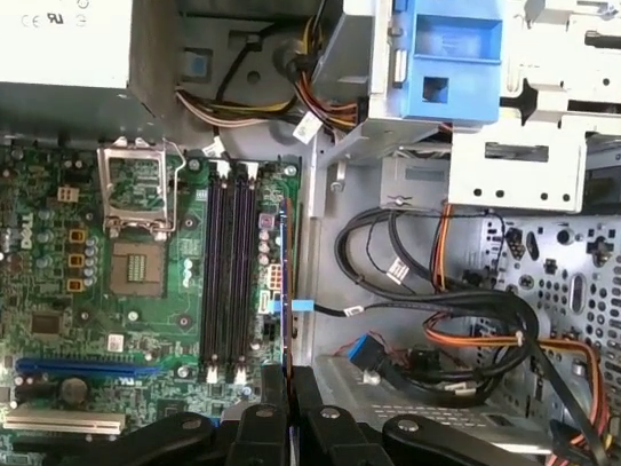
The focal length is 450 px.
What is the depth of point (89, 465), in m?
0.089
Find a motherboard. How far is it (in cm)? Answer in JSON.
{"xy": [127, 266], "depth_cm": 34.2}
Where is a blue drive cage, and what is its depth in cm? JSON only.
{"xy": [447, 0], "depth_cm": 18.7}
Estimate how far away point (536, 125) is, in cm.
19.9
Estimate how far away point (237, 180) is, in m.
0.330
